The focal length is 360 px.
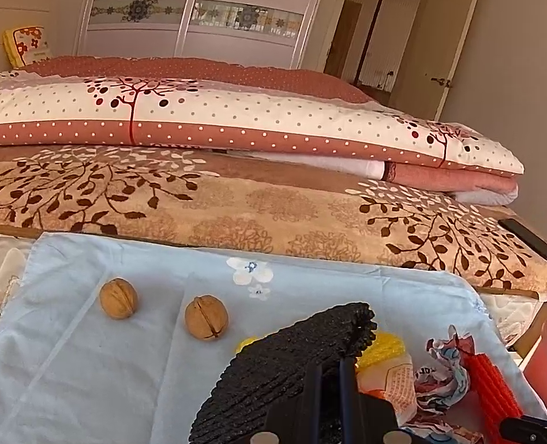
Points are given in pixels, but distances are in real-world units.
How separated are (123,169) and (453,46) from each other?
8.802 feet

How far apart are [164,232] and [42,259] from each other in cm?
16.0

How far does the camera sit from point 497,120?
1854mm

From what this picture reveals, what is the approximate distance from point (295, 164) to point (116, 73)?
40.16 inches

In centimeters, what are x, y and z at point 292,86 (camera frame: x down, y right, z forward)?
(-56.4, 6.4, 140.3)

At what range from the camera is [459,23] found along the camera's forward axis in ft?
7.23

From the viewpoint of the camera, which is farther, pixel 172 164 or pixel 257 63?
pixel 257 63

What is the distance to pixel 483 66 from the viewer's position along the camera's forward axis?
6.568 ft

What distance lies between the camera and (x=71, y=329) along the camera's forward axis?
0.25m

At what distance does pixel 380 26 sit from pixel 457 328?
361.8cm

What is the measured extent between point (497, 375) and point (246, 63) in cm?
256.7

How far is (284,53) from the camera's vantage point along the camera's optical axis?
94.25 inches

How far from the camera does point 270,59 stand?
240.9 cm

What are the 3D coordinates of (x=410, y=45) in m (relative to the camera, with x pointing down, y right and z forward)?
(-1.808, 1.253, 3.027)

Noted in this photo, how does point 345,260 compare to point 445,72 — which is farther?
point 445,72

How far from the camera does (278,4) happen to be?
7.305 feet

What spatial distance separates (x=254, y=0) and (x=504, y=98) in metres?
1.80

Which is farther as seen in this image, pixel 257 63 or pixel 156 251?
pixel 257 63

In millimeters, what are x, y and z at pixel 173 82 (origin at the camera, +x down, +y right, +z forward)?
(-288, -209, 672)

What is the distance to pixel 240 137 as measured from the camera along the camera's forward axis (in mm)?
630

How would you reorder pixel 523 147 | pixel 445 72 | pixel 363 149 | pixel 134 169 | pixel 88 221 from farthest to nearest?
pixel 445 72 → pixel 523 147 → pixel 363 149 → pixel 134 169 → pixel 88 221

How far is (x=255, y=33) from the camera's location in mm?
2315

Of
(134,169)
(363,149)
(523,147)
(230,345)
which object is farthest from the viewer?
(523,147)
